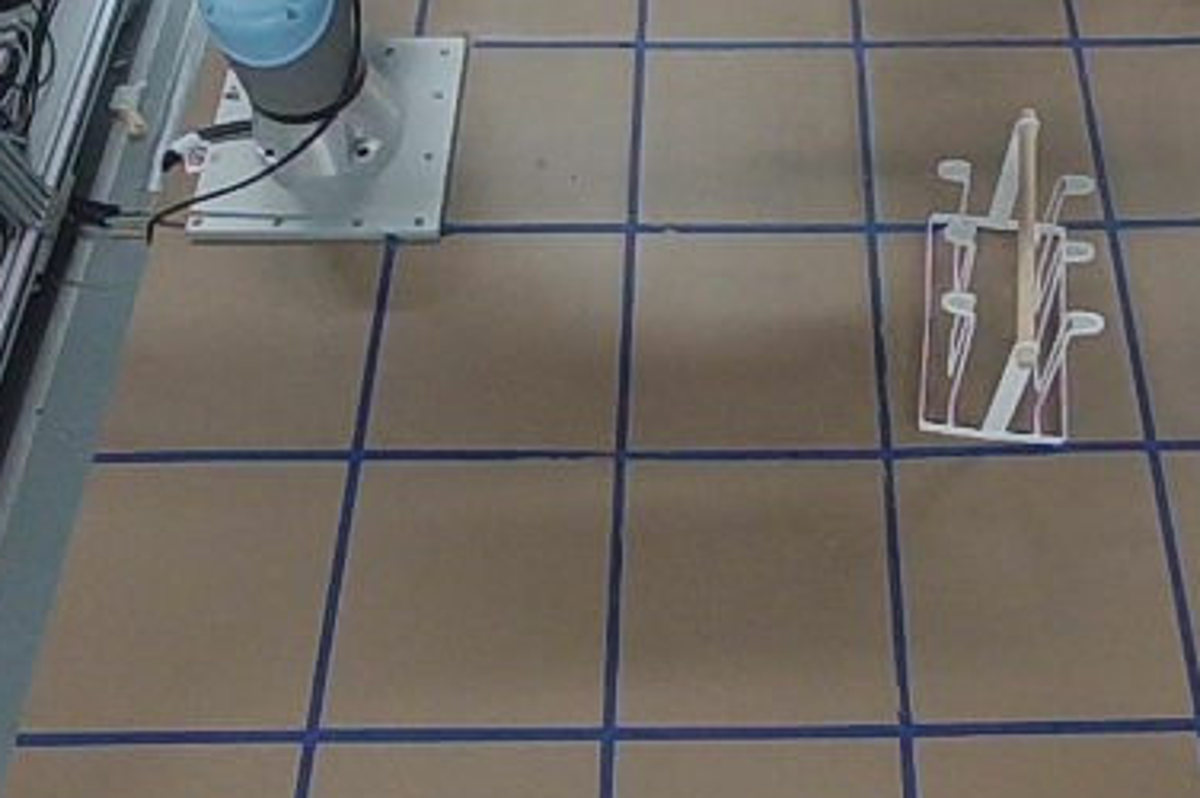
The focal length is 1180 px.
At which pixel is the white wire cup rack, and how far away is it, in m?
(997, 327), 1.118 m
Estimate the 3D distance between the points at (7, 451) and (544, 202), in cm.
128.4
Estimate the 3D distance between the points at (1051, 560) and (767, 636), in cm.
25.3
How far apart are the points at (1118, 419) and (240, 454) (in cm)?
79.5
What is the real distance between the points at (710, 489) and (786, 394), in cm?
11.6
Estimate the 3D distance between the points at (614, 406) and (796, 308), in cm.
19.9
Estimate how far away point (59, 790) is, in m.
0.926
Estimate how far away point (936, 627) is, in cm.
98.3
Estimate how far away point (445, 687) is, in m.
0.960
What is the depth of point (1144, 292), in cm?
114.1
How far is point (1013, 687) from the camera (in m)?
0.958
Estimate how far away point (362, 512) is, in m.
1.035
